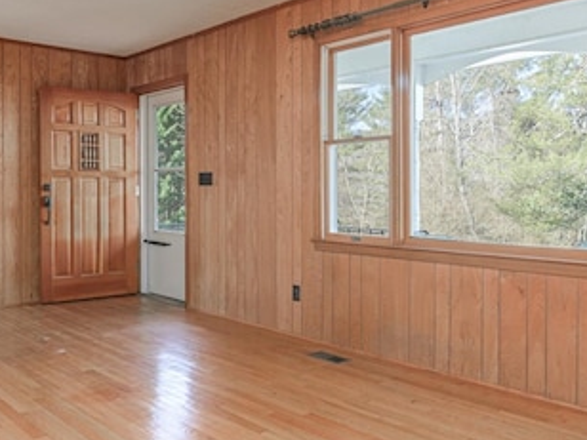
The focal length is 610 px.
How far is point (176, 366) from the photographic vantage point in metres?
3.94

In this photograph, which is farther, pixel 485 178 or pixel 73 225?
pixel 73 225

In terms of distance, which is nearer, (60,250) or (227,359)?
(227,359)

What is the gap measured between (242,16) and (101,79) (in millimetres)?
2272

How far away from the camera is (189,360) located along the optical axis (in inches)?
161

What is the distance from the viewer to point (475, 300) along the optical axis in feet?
11.7

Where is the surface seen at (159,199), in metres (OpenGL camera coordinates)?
(-1.45, 0.23, -6.60)

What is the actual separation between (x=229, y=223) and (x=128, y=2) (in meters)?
1.98

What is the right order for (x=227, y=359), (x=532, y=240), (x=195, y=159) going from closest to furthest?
(x=532, y=240) < (x=227, y=359) < (x=195, y=159)

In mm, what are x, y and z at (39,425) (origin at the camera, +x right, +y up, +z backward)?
(-1214, -979, -2928)

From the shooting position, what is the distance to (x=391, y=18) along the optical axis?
399 cm

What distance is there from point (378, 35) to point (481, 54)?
772 mm

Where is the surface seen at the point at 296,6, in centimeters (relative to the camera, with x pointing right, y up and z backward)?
(2, 164, -468)

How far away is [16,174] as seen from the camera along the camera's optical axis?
19.7 feet

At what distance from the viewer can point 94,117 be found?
6263 mm

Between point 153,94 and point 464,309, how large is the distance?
428 centimetres

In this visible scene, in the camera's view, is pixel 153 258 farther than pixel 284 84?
Yes

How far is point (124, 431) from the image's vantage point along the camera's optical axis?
287cm

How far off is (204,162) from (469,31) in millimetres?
2794

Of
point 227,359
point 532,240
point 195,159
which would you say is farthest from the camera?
point 195,159

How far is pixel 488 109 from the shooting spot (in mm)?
3620

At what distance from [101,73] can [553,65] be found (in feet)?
16.0

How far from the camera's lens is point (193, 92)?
576cm
